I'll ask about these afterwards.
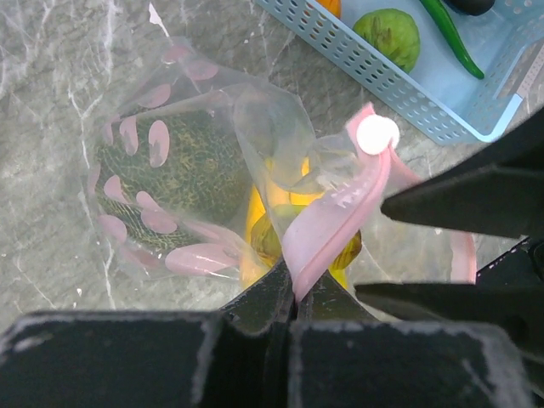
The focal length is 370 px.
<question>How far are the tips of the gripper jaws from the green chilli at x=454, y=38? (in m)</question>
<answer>0.394 m</answer>
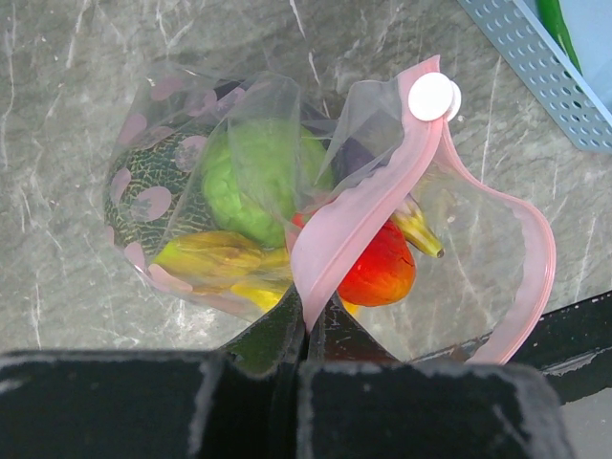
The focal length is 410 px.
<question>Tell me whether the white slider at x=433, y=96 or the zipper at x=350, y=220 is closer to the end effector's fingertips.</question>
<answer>The zipper</answer>
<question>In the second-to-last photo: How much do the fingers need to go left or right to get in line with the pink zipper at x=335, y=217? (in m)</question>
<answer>0.011 m to the right</answer>
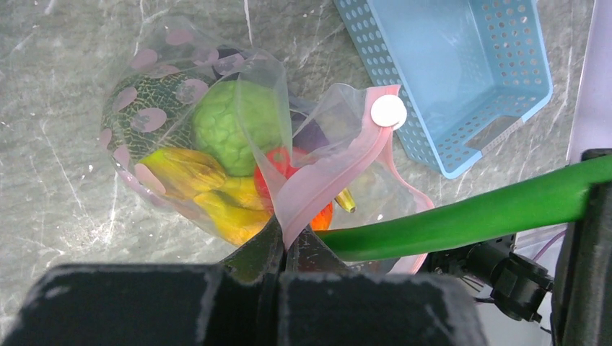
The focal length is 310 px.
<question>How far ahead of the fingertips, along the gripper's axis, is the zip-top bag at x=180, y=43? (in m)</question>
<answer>0.238 m</answer>
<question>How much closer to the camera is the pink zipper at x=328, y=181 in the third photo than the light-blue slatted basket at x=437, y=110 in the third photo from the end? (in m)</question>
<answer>0.239 m</answer>
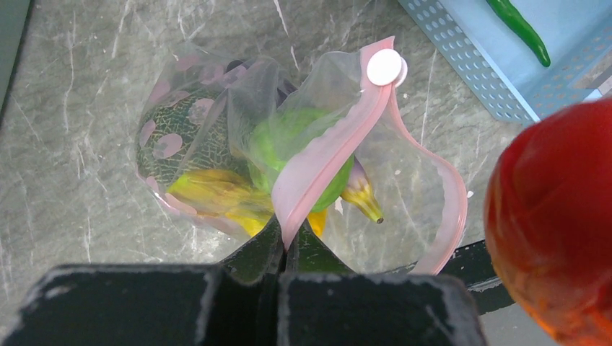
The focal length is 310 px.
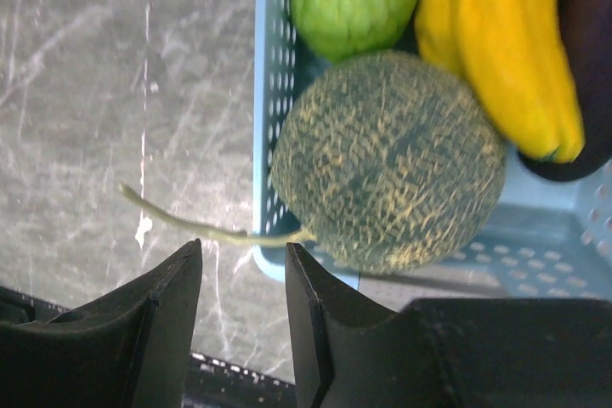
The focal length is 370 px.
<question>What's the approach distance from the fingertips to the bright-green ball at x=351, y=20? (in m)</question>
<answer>0.112 m</answer>
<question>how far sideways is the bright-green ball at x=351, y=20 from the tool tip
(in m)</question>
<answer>0.053 m to the right</answer>
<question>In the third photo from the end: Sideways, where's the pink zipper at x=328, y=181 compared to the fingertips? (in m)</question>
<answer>0.015 m to the right</answer>
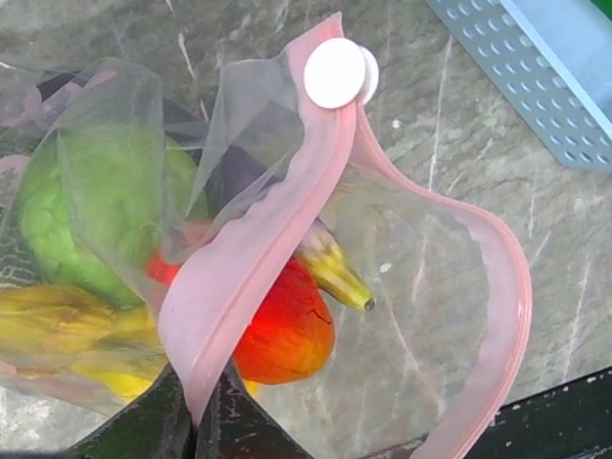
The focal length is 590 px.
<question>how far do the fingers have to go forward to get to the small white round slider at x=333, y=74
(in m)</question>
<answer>0.042 m</answer>
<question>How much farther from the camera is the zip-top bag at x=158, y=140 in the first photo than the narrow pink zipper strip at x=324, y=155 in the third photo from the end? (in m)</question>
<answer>0.243 m</answer>
